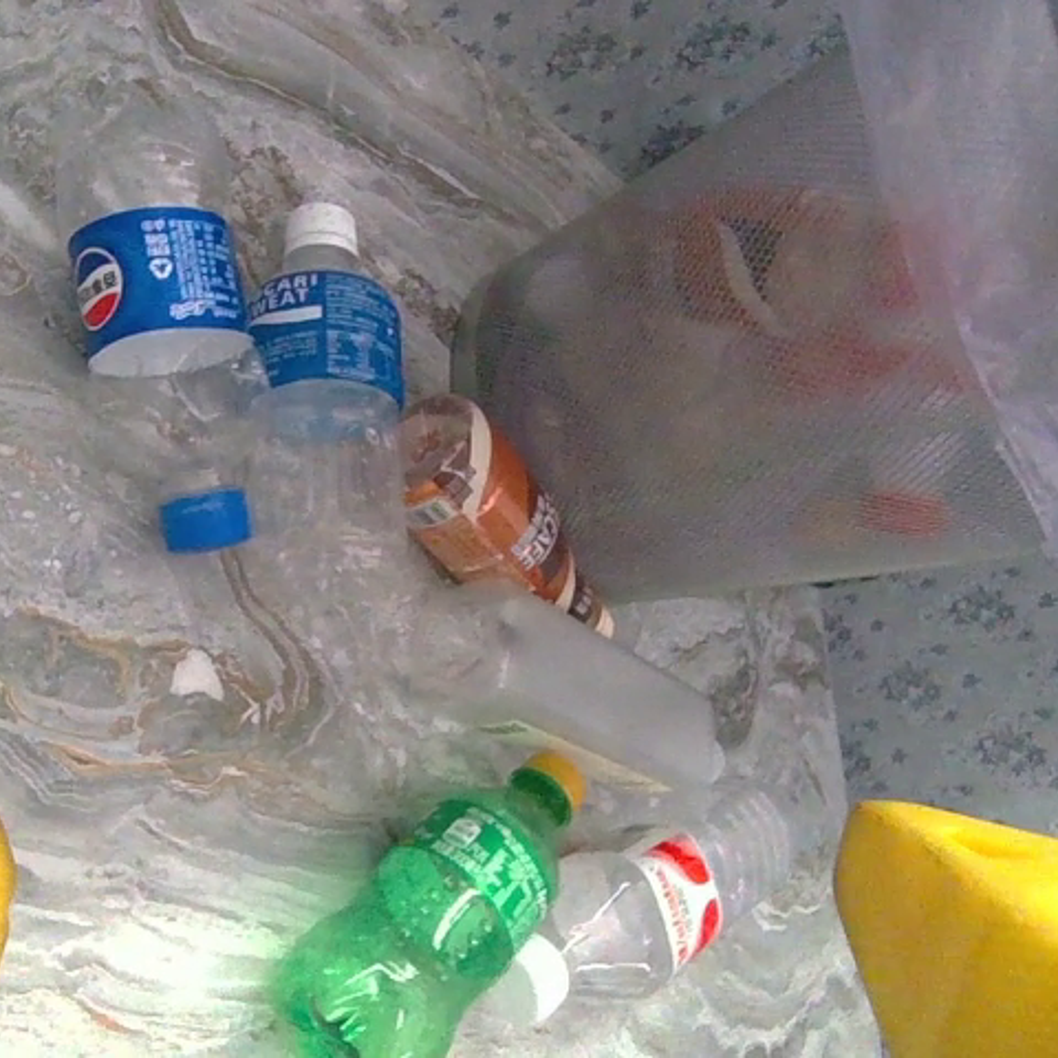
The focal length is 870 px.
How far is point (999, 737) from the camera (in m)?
0.69
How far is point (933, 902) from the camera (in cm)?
7.7
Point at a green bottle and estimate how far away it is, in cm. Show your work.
Position in the image: (380, 981)
Edge pixels: (384, 859), (501, 976)
Span in pixels = √((501 - 384)² + (976 - 859)²) = 165 px
Actual span ≈ 5.8 cm
Distance = focal length · actual span / span in pixels = 870 · 5.8 / 165 = 30.6 cm
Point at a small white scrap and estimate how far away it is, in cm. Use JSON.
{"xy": [192, 677], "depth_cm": 31.6}
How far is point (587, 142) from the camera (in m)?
0.63
